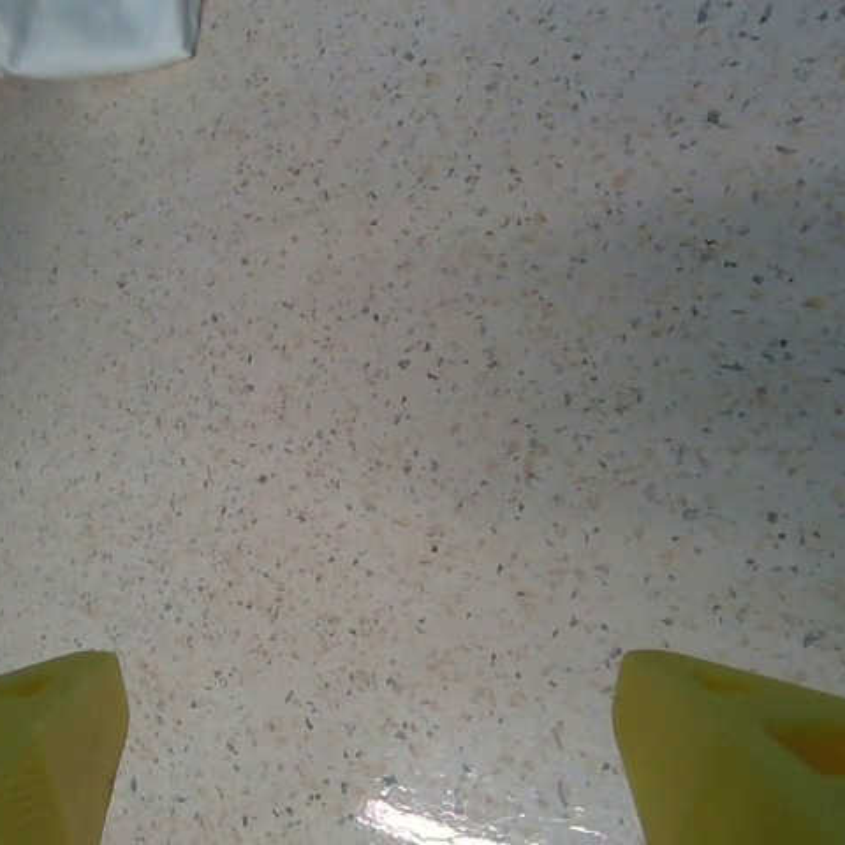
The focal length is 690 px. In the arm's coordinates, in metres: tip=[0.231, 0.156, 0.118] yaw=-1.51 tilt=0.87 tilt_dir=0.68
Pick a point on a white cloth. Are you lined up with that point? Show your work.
White cloth: pixel (41, 39)
Where the gripper would land if lowered straight down: (605, 631)
Offset right in the picture ≈ -0.252 m
Offset up in the picture ≈ 0.288 m
Picture right, in the arm's axes = (cos(yaw), sin(yaw)) = (cos(-1.51), sin(-1.51)) = (0.061, -0.998)
Picture up, in the arm's axes = (-sin(yaw), cos(yaw)) = (0.998, 0.061)
Move = offset right * picture right + offset up * picture up = -0.252 * (0.061, -0.998) + 0.288 * (0.998, 0.061) = (0.272, 0.269) m
Target = tip + move = (0.231, 0.156) + (0.272, 0.269) = (0.503, 0.425) m
Distance to move = sqrt(0.272^2 + 0.269^2) = 0.383 m
Lined up (within 0.02 m)? 0.383 >= 0.02, so no
